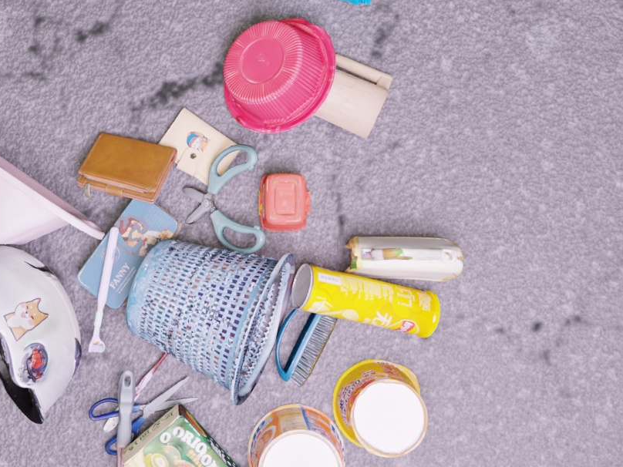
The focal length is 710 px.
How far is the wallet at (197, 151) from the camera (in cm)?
113.5
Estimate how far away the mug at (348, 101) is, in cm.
111.5
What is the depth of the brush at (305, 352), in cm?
108.4
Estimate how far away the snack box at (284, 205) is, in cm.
109.4
